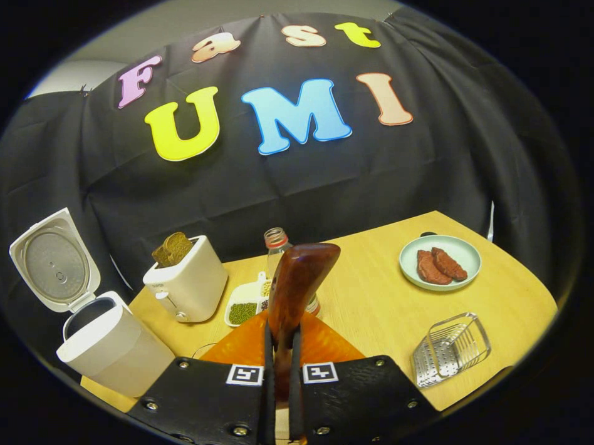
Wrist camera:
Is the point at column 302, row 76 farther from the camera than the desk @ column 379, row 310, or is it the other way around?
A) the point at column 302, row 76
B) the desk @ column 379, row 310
A) the point at column 302, row 76
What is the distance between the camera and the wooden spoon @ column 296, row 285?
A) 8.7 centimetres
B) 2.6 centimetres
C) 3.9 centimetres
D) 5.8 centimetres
A) 8.7 centimetres
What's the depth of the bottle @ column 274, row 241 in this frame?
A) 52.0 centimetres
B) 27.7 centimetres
B) 27.7 centimetres
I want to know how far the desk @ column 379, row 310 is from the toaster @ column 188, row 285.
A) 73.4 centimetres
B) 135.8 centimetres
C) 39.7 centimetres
C) 39.7 centimetres
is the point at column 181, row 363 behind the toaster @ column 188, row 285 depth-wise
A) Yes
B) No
B) No
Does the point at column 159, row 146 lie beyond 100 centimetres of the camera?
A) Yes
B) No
B) No
